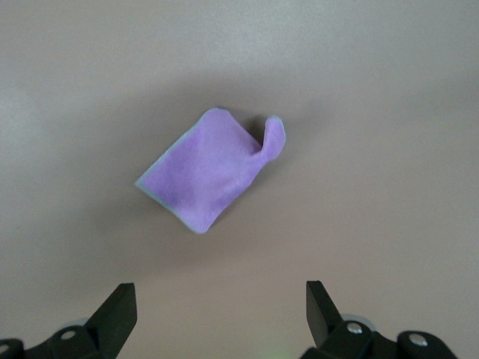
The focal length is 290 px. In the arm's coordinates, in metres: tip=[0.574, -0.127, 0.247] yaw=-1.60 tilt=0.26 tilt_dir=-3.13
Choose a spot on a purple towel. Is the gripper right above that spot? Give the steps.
Purple towel: at (215, 161)
Where the gripper would land: (228, 166)
Gap right in the picture ≈ -0.018 m
Gap up in the picture ≈ 0.000 m
Picture right, in the arm's axes = (cos(yaw), sin(yaw)) = (cos(-1.60), sin(-1.60)) = (-0.029, -1.000)
Picture up, in the arm's axes = (-sin(yaw), cos(yaw)) = (1.000, -0.029)
Move = gap right × picture right + gap up × picture up = -0.018 × (-0.029, -1.000) + 0.000 × (1.000, -0.029) = (0.001, 0.018) m
Goal = tip + move = (0.574, -0.127) + (0.001, 0.018) = (0.575, -0.109) m
Distance to move = √(0.001² + 0.018²) = 0.018 m
Lined up (within 0.02 m)? 0.018 < 0.02, so yes
